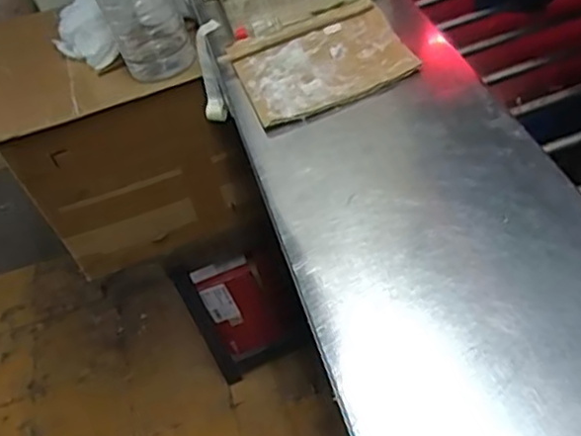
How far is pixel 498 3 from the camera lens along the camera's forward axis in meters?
0.84

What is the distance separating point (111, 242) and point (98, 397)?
604 millimetres

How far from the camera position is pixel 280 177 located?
0.61 m

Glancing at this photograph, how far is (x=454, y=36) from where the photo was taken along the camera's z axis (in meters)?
0.86

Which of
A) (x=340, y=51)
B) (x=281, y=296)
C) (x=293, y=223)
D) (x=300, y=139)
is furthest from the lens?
(x=281, y=296)

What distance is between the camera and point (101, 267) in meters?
1.12

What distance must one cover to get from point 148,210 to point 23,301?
0.90m

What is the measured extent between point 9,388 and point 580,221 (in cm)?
145.3

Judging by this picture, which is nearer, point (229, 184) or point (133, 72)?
point (133, 72)

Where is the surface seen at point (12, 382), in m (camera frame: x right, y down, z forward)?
(-0.640, 0.382, 1.614)

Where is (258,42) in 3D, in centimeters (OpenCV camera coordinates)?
(-3.5, -19.8, 77.6)

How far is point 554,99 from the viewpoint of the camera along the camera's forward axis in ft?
2.19

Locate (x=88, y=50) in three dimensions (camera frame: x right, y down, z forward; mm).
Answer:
(-286, -237, 1007)

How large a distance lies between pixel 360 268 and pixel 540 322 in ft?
0.46

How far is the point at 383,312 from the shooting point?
1.555ft

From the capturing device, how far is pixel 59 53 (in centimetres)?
104.5

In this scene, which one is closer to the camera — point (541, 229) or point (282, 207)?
point (541, 229)

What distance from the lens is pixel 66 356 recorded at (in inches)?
64.19

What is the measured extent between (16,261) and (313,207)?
1.61 metres

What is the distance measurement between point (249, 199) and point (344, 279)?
1.988 feet

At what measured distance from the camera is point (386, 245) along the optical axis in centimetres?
52.3

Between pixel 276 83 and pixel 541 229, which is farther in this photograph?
pixel 276 83

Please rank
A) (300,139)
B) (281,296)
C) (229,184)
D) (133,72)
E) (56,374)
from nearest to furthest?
(300,139) → (133,72) → (229,184) → (281,296) → (56,374)
